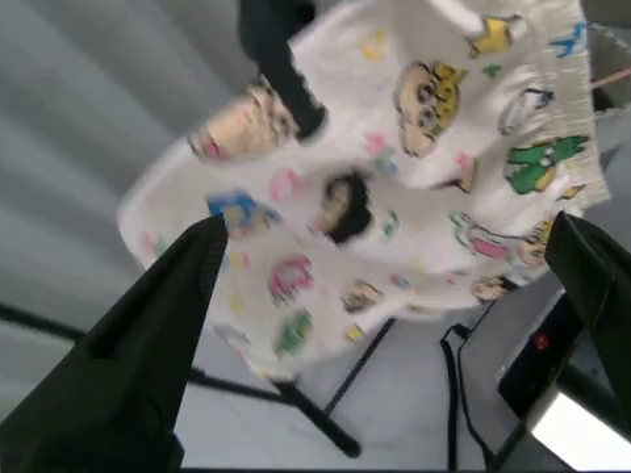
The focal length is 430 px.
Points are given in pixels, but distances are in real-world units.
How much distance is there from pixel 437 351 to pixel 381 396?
0.638 feet

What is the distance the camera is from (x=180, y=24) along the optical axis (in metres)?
1.16

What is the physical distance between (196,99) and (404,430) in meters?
1.11

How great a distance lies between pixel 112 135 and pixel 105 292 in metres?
0.51

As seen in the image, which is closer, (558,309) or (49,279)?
(558,309)

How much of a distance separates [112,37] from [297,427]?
1135 mm

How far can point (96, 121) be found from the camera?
115.2cm

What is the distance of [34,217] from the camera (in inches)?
44.83

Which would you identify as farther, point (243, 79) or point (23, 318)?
point (243, 79)

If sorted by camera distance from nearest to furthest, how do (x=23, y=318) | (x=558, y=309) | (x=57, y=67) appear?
(x=23, y=318) → (x=558, y=309) → (x=57, y=67)

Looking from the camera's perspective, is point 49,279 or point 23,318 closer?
point 23,318

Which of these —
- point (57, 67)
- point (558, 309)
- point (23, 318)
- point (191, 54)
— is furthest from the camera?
point (191, 54)

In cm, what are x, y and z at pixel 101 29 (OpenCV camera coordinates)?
(-50.7, -49.5, 106.3)

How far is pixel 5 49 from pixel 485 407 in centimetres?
125.0

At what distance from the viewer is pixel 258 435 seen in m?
1.26

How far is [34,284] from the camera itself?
4.109 ft

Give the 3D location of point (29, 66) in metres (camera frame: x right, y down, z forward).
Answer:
(-0.632, -0.379, 1.003)

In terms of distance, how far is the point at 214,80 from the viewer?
127.9 cm

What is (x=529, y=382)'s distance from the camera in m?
0.80

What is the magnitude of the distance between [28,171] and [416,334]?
1.08m

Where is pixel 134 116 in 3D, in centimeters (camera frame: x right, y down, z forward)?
(-48.6, -32.6, 120.3)

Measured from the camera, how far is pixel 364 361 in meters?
1.22

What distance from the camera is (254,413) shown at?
4.268 ft
